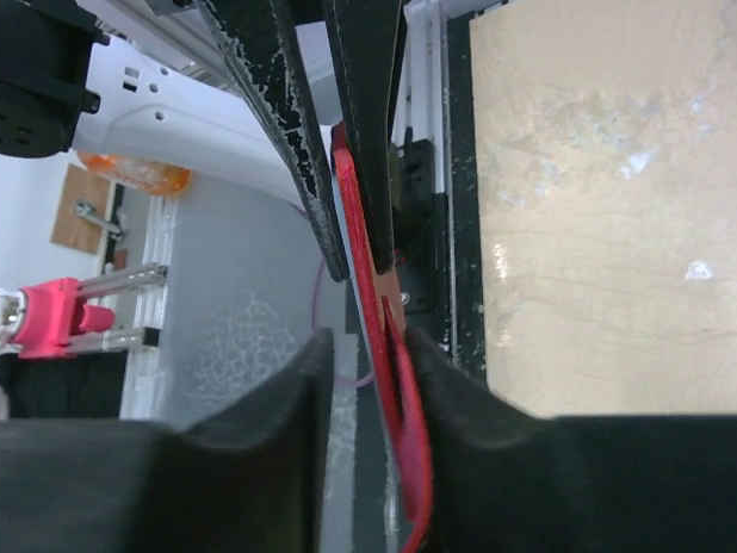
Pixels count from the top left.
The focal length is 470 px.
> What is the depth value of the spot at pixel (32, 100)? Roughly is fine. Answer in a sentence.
From the lens, the spot at pixel (32, 100) is about 260 millimetres away.
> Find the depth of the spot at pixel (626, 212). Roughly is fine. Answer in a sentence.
From the viewpoint of this photo, the spot at pixel (626, 212) is 407 millimetres away.
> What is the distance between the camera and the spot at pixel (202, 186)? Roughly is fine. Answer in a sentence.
The photo places the spot at pixel (202, 186) at a depth of 789 millimetres.
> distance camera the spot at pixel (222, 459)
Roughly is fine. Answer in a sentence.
From the lens, the spot at pixel (222, 459) is about 45 millimetres away.
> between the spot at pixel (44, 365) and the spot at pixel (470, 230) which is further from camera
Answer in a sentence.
Seen from the camera, of the spot at pixel (44, 365) and the spot at pixel (470, 230) the further one is the spot at pixel (44, 365).
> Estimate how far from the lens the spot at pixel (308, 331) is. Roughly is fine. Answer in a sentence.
The range from the camera to the spot at pixel (308, 331) is 577 millimetres.
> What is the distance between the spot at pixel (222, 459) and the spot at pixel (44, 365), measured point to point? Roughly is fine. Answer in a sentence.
The 3D distance between the spot at pixel (222, 459) and the spot at pixel (44, 365) comes to 1167 millimetres.
